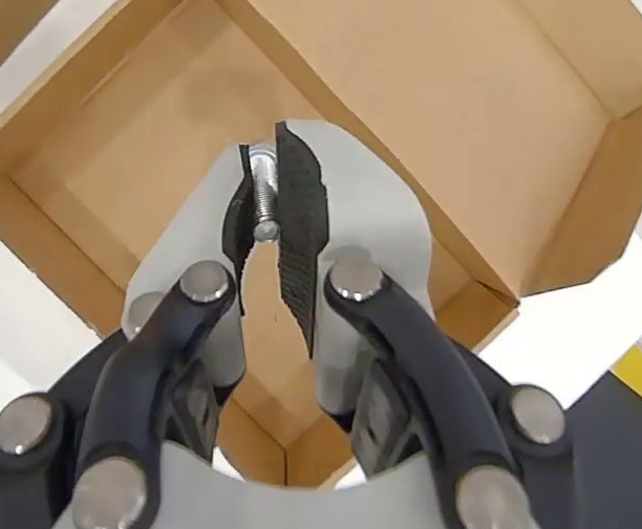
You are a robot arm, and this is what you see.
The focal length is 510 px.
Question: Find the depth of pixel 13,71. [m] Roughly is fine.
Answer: 0.34 metres

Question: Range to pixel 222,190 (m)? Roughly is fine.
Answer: 0.11 metres

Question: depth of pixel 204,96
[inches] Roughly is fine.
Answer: 14 inches

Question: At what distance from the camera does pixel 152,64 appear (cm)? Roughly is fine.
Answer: 35 centimetres

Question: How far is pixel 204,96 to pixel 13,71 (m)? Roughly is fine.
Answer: 0.14 metres

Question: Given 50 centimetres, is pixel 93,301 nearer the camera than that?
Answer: yes

